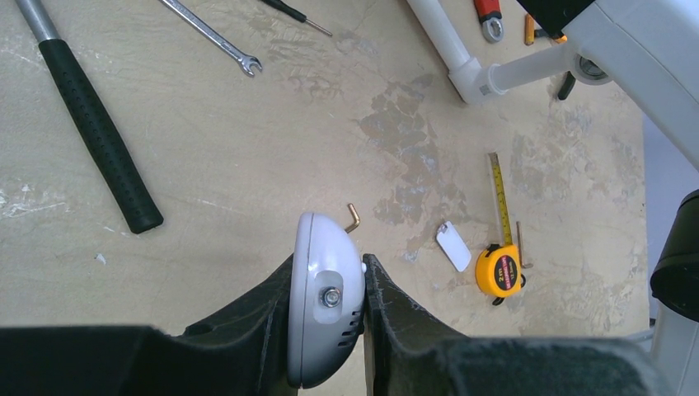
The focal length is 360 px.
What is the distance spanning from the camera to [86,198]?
228 mm

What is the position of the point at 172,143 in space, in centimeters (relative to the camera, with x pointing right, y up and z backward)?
(-13.2, 4.1, -25.5)

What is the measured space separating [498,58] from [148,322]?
46.8 cm

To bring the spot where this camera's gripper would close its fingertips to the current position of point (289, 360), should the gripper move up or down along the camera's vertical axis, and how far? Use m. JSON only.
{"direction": "down", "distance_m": 0.024}

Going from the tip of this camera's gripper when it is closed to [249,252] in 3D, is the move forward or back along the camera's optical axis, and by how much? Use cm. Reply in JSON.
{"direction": "forward", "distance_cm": 13.1}

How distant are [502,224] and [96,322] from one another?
1.326ft

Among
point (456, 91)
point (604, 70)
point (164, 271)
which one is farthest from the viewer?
point (456, 91)

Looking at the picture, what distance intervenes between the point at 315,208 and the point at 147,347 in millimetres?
274

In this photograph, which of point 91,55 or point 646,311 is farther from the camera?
point 646,311

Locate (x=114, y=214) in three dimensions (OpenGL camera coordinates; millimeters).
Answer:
(-161, -9, -235)

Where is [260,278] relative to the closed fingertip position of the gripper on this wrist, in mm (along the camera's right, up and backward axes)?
(-68, -38, -134)

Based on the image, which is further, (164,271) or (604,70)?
(164,271)

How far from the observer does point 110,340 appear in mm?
32

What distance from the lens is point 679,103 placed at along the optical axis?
20.4 cm

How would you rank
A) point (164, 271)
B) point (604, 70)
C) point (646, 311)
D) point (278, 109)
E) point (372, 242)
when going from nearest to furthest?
point (604, 70) < point (164, 271) < point (278, 109) < point (372, 242) < point (646, 311)

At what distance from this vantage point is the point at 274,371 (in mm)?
95

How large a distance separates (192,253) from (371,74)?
22.9 cm

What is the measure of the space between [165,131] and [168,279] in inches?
4.15

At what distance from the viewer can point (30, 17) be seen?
0.213 m

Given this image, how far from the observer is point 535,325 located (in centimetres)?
46.1

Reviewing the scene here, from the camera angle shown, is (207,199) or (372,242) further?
(372,242)

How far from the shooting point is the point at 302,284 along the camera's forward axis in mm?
108

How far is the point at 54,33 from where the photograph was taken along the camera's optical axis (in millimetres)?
216

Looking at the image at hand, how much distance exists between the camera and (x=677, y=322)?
0.281m

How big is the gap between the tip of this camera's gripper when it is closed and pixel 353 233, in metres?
0.180

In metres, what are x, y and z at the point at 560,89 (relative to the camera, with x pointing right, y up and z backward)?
(0.299, 0.162, -0.509)

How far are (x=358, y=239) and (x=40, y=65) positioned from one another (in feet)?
0.850
